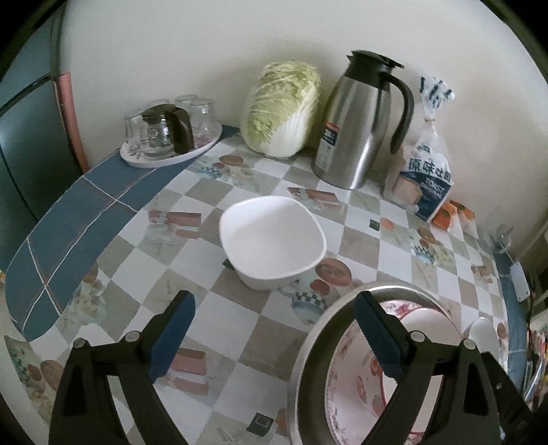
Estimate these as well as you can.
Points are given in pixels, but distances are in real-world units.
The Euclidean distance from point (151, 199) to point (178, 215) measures 3 in.
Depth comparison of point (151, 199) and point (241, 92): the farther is point (241, 92).
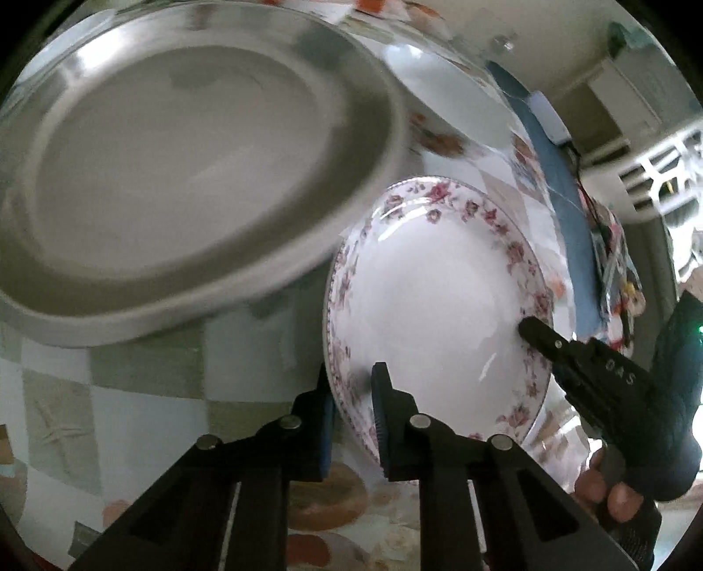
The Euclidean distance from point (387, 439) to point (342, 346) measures 2 in.
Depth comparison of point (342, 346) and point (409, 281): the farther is point (409, 281).
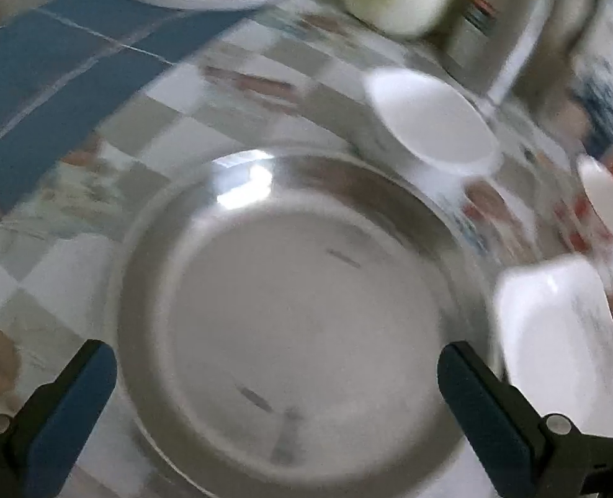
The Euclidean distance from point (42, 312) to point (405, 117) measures 13 in.
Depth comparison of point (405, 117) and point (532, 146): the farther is point (532, 146).
